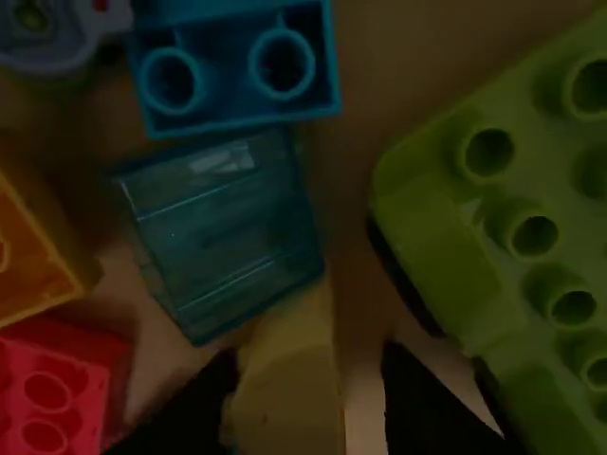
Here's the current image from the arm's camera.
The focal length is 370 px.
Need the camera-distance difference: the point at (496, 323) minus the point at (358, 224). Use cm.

-2.2 centimetres, approximately.

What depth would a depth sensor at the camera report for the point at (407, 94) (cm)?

7.3 centimetres from the camera.

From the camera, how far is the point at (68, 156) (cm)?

About 8.0 centimetres from the camera.

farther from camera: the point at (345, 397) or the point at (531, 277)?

Looks like the point at (345, 397).

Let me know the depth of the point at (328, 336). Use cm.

6.4 centimetres from the camera.

